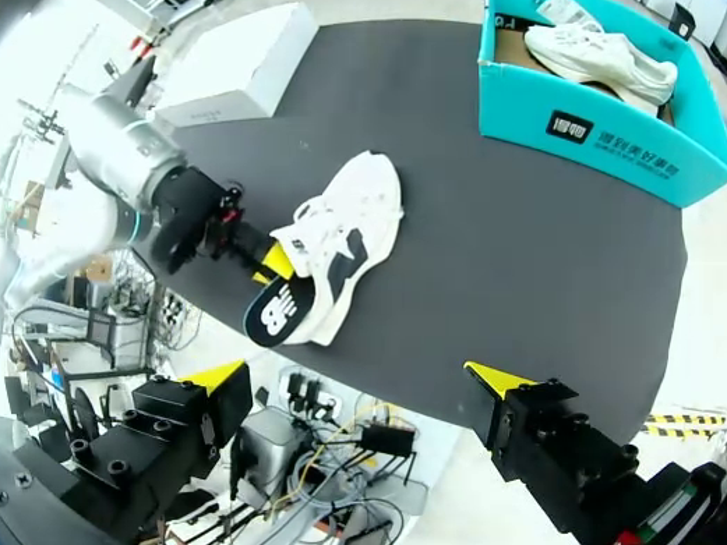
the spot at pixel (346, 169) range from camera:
38.6 cm.
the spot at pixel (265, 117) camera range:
52.8 cm.
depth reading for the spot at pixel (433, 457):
94.7 cm.
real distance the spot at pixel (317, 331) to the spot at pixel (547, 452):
34.5 cm.
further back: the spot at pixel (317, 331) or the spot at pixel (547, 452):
The spot at pixel (317, 331).
